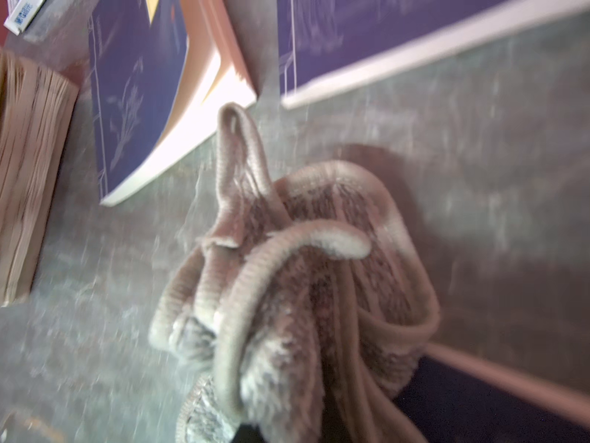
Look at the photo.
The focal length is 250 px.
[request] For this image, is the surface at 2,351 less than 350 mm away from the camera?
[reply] Yes
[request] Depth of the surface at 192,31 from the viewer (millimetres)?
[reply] 117 mm
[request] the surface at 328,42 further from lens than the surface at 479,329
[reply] Yes
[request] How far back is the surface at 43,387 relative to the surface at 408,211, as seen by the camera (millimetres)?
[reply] 80 mm
